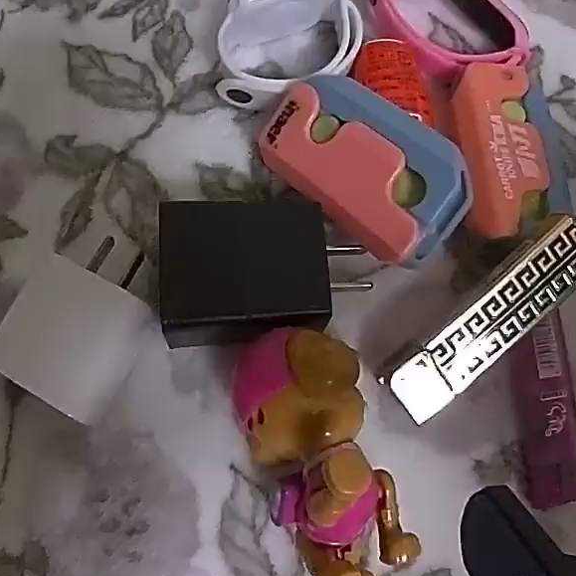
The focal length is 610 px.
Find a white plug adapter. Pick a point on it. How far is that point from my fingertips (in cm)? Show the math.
Where the fingertips would meet: at (198, 474), depth ~ 13.1 cm
White plug adapter: at (69, 344), depth ~ 17.8 cm
Forward = object depth - fingertip depth = 17.8 - 13.1 = 4.7 cm
Right of the fingertips ~ -3.8 cm
Down from the fingertips ~ -2.6 cm
Distance = sqrt(forward**2 + right**2 + down**2) = sqrt(4.7**2 + (-3.8)**2 + (-2.6)**2) = 6.6 cm
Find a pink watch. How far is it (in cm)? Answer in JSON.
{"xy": [447, 16], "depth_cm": 21.7}
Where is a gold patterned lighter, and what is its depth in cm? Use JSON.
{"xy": [496, 319], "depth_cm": 16.4}
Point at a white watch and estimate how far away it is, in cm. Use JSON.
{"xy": [288, 41], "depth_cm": 22.3}
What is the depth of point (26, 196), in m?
0.220
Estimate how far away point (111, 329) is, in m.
0.178
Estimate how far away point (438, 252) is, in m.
0.195
